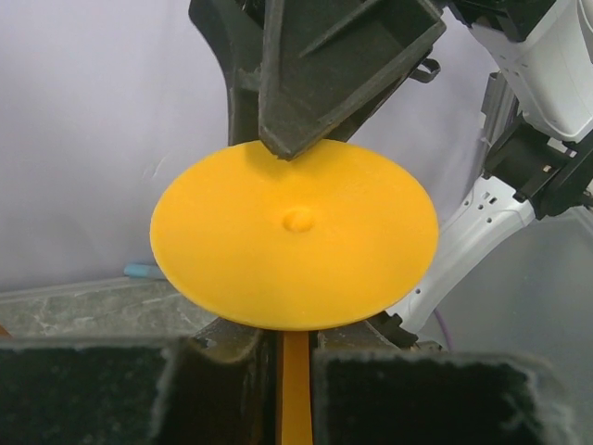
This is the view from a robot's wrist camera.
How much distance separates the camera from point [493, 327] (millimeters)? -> 591
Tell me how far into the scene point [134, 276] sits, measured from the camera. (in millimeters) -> 743
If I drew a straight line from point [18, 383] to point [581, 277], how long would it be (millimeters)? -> 797
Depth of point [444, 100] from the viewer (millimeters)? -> 596
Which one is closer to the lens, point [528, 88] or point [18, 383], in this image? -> point [18, 383]
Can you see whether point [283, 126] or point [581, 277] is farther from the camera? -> point [581, 277]
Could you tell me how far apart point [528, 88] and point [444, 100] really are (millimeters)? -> 278
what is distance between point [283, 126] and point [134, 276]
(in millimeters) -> 707
